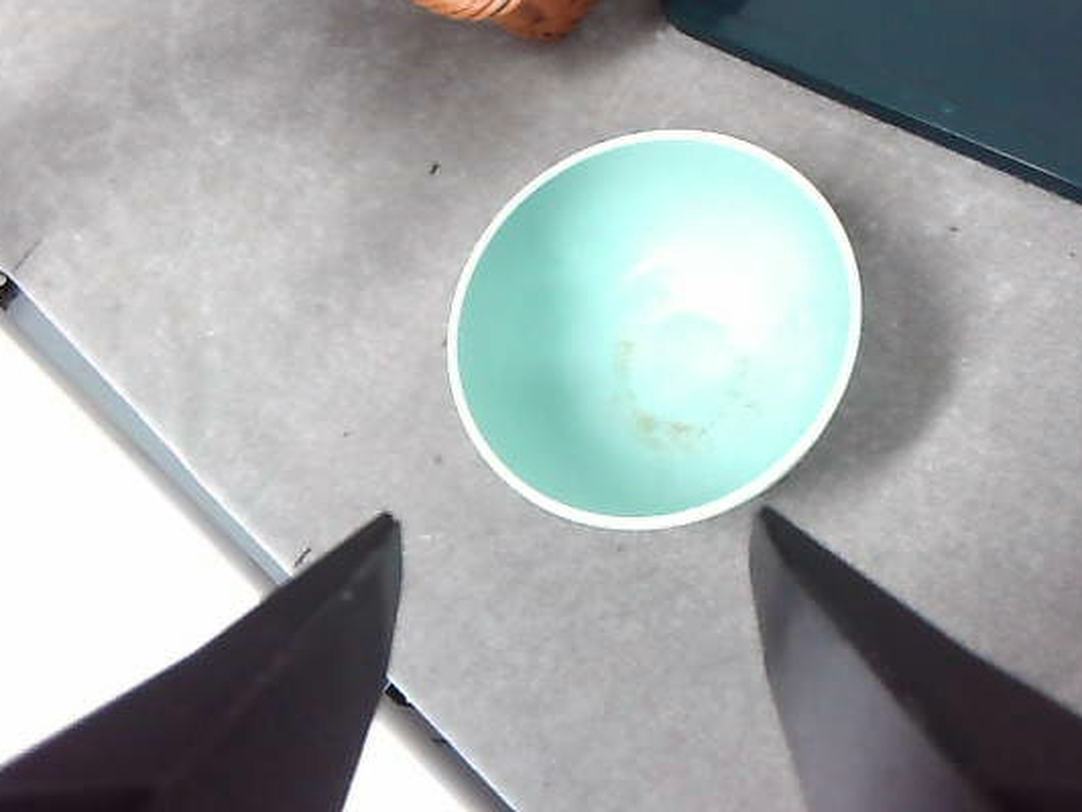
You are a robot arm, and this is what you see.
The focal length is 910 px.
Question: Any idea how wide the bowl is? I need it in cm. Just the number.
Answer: 11.7

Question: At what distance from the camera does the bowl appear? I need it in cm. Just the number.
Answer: 32.1

